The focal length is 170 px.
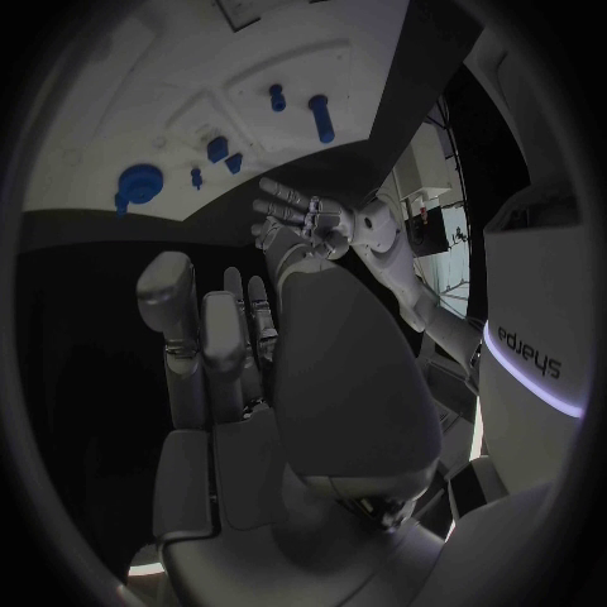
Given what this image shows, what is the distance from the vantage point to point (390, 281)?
0.377 meters

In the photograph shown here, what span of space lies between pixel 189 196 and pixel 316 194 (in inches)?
12.13

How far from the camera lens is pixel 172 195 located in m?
0.207

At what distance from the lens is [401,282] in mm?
385

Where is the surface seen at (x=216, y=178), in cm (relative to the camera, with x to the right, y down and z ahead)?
(-12.9, -15.6, 22.4)

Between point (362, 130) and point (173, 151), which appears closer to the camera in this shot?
point (173, 151)

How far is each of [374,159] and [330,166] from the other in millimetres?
98

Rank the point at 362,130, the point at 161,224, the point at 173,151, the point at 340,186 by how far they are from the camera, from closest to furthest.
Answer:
the point at 173,151 → the point at 362,130 → the point at 161,224 → the point at 340,186

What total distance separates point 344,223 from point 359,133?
0.135 m

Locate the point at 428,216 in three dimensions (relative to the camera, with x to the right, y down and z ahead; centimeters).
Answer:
(119.8, -63.4, 123.6)

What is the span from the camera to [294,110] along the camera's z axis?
0.139m

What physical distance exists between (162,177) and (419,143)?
5.317ft

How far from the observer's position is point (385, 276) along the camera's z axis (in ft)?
1.211

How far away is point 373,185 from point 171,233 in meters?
0.549

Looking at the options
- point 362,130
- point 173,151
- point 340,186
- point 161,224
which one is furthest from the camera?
point 340,186

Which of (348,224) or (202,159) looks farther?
(348,224)

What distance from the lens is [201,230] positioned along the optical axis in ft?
1.296

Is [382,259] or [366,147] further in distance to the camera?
[382,259]

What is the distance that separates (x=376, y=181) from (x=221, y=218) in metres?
0.417

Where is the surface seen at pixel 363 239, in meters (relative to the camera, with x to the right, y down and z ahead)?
(0.128, -0.099, 0.314)

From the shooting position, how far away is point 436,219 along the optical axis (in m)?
1.163

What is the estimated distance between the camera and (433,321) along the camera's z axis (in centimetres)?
41.0

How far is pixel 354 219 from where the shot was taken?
1.011 feet
